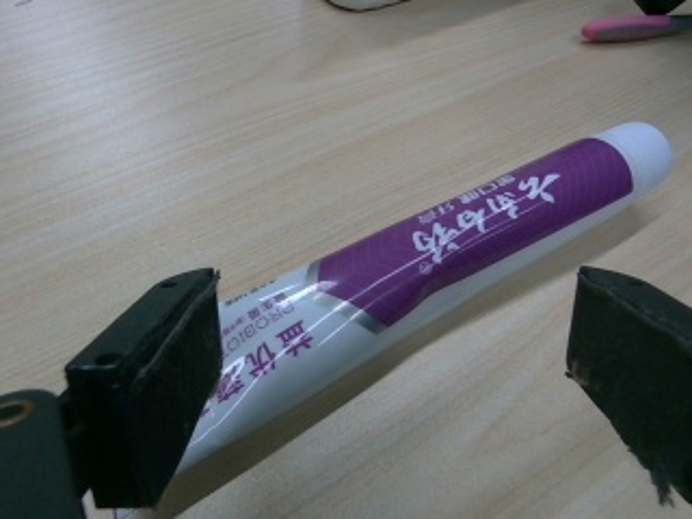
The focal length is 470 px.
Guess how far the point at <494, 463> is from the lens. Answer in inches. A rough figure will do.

5 in.

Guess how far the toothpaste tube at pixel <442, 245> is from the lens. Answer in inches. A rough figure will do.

5 in.

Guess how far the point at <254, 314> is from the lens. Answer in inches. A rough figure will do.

5 in.

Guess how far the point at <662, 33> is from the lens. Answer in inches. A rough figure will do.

10 in.

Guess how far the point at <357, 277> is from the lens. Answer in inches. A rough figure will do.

5 in.

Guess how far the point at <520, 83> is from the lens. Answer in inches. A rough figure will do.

9 in.

